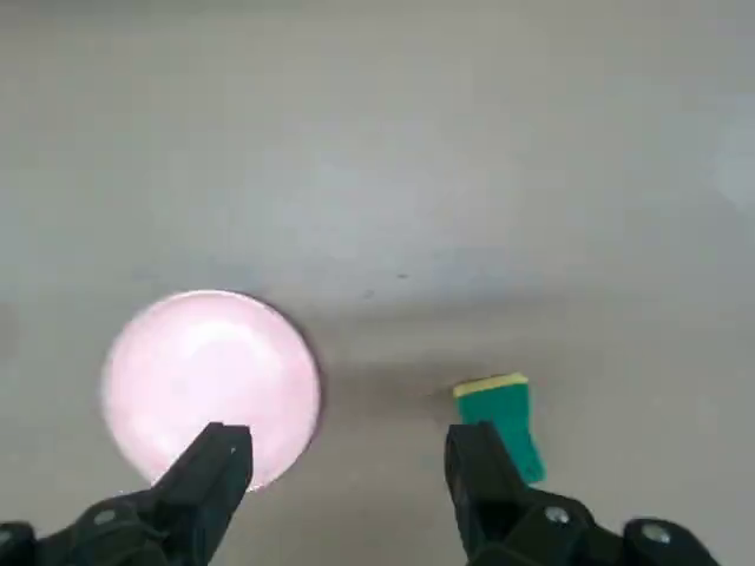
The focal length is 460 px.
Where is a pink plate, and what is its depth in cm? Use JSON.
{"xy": [205, 356], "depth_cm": 44.8}
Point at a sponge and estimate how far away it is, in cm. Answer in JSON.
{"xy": [497, 400], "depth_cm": 42.8}
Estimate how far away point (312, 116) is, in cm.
43.6
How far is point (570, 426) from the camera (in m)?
0.452
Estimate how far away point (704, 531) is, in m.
0.453
